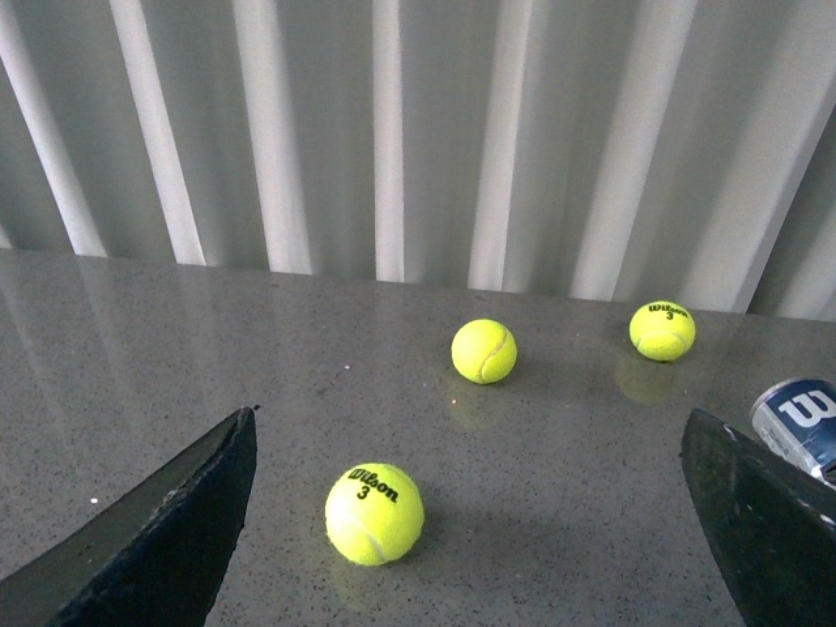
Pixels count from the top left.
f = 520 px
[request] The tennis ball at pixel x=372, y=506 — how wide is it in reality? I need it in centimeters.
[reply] about 6.7 cm
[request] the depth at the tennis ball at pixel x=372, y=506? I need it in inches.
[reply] about 13.4 in
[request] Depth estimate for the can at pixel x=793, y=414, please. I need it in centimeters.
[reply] about 35.0 cm
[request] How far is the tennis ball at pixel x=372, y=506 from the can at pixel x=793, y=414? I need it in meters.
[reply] about 0.290 m
